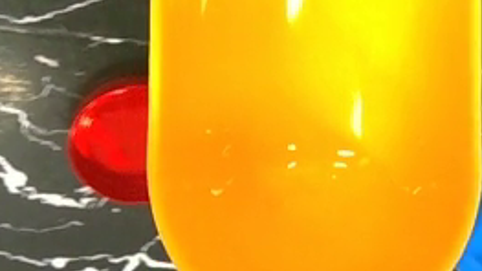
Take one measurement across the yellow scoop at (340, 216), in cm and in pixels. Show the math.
True size ~ 5.3 cm
Edges: (154, 216), (473, 216)
Size in pixels = 473 - 154 = 319 px
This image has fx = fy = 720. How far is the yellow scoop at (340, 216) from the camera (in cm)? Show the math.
Depth = focal length * true size / size in pixels = 720 * 5.3 / 319 = 12.0 cm
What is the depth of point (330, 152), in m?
0.115
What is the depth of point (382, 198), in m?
0.116
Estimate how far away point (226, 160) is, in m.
0.116
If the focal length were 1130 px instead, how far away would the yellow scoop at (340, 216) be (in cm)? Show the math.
Depth = focal length * true size / size in pixels = 1130 * 5.3 / 319 = 18.8 cm
